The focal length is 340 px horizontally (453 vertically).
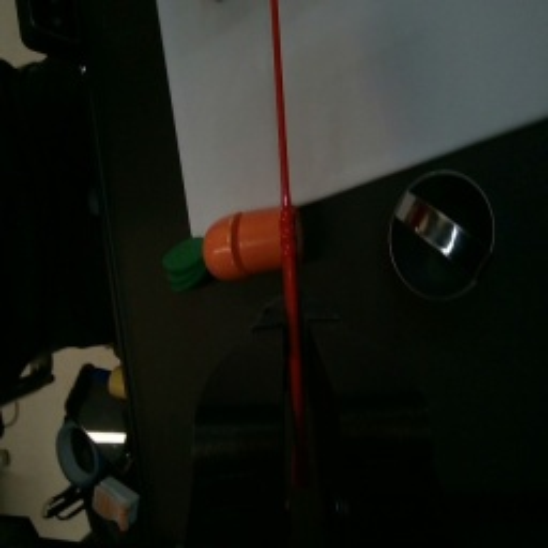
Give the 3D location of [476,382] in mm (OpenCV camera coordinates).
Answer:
(128, 51, 212)

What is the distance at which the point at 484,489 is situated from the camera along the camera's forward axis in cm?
21.3

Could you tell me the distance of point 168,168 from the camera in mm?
306

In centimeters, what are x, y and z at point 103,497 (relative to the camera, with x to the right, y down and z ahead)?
(-30.8, 29.8, 59.1)

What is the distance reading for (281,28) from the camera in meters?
0.254

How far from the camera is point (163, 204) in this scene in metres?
0.310

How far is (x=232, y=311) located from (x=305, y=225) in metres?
0.084

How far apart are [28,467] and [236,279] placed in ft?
6.522

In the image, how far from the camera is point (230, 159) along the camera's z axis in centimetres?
27.8

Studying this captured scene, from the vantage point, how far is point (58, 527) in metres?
1.434

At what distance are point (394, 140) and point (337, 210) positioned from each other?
52 millimetres

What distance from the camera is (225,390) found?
0.258ft

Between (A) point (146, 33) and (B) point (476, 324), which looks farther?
(A) point (146, 33)

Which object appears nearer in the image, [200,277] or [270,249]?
[270,249]

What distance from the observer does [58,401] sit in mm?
1538

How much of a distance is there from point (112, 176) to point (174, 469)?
0.227m

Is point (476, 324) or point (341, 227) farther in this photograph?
point (341, 227)
